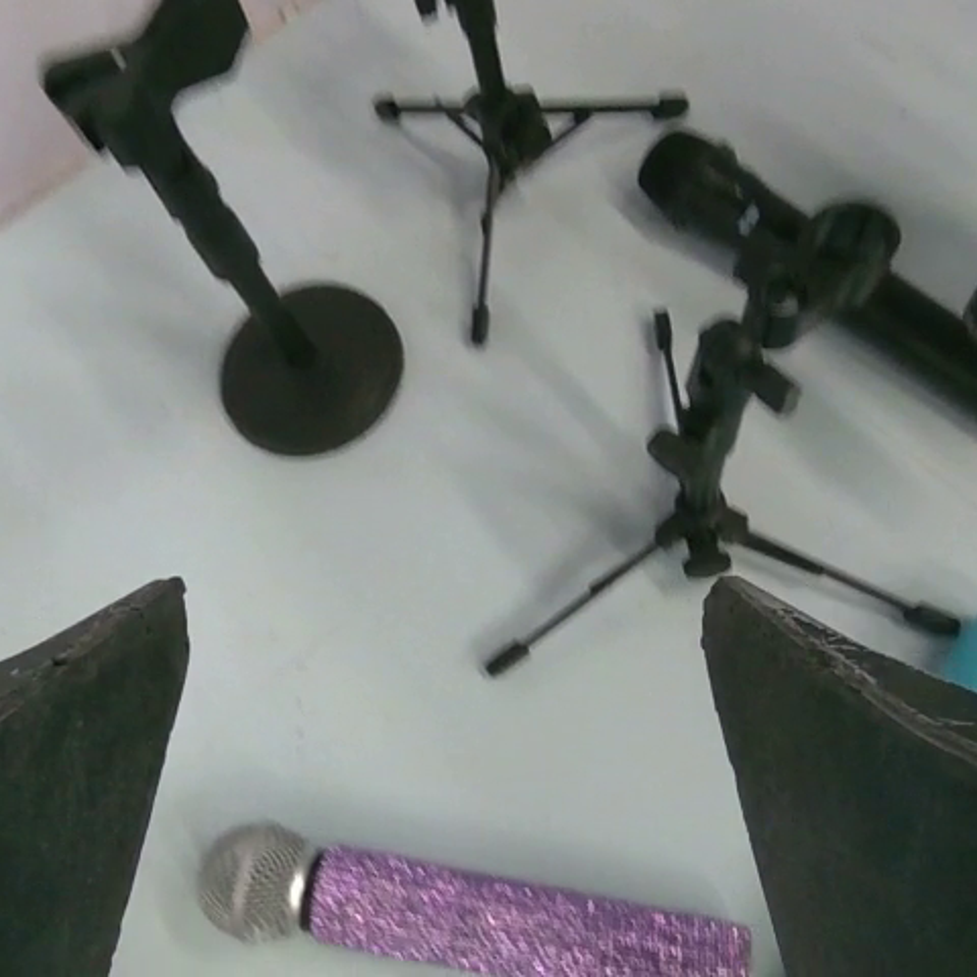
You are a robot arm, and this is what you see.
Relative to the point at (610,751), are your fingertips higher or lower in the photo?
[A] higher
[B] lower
A

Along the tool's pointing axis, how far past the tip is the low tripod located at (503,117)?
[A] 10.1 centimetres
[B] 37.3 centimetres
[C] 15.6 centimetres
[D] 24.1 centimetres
B

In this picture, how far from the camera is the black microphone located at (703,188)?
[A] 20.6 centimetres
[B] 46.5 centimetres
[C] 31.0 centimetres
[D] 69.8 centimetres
B

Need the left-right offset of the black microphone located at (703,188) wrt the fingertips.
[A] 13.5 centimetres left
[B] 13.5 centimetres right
B

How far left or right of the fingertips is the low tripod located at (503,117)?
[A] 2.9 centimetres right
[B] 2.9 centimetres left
A

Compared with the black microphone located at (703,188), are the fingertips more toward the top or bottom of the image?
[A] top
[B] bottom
B

